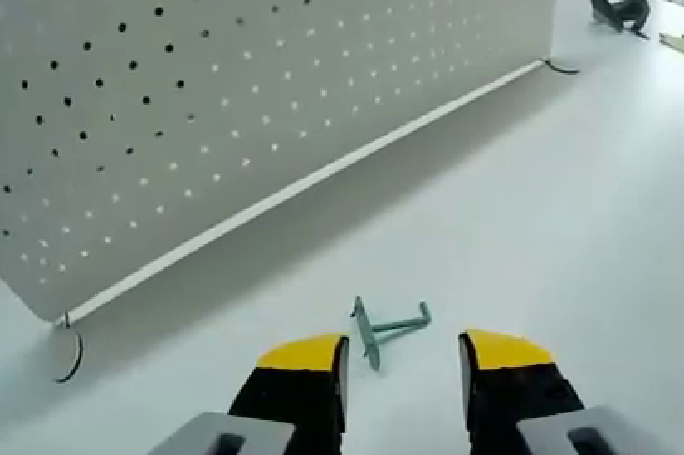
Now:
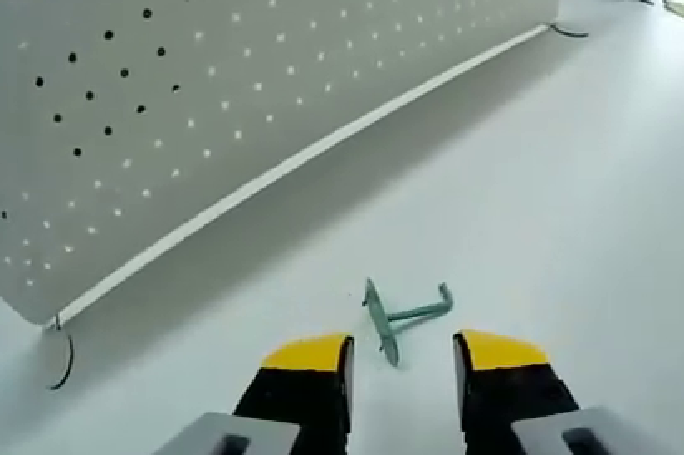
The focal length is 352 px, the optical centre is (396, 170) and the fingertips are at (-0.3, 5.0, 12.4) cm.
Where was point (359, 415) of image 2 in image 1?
[353, 415]
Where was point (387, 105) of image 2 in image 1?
[383, 138]
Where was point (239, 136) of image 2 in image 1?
[247, 163]
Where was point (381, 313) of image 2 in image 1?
[367, 324]
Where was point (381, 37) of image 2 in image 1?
[379, 75]
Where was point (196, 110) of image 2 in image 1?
[208, 137]
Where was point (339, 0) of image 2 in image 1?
[341, 41]
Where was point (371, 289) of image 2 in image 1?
[358, 304]
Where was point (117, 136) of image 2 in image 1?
[135, 156]
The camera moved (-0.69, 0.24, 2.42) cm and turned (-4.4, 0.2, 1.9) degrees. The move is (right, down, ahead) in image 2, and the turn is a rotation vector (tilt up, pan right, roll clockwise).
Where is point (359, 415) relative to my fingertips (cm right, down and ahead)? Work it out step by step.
Same point in image 1: (353, 415)
Lens distortion: too large to triangulate
Estimated depth: about 13.0 cm
Right of the camera: about -1.7 cm
Down from the camera: about 11.1 cm
Offset = (right, down, depth) - fingertips = (-1.7, 11.1, 13.0) - (-0.3, 5.0, 12.4) = (-1.4, 6.1, 0.6) cm
Would closing now pinch that exact spot? no
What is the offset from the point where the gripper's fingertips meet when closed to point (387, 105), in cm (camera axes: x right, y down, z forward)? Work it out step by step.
Same point in image 1: (383, 138)
Lens distortion: small
With the camera's turn undone = (383, 138) rotated by (4.4, -0.2, -1.9) degrees = (380, 111)
Disparity in x = 380 - 387 = -7 px, too small to triangulate
Estimated depth: about 31.0 cm
Right of the camera = (x - centre x) * depth / focal length = (387 - 396) * 31.0 / 352 = -0.8 cm
Down from the camera = (y - centre y) * depth / focal length = (105 - 170) * 31.0 / 352 = -5.7 cm
Offset = (right, down, depth) - fingertips = (-0.8, -5.7, 31.0) - (-0.3, 5.0, 12.4) = (-0.5, -10.7, 18.6) cm
Would closing now pinch that exact spot? no
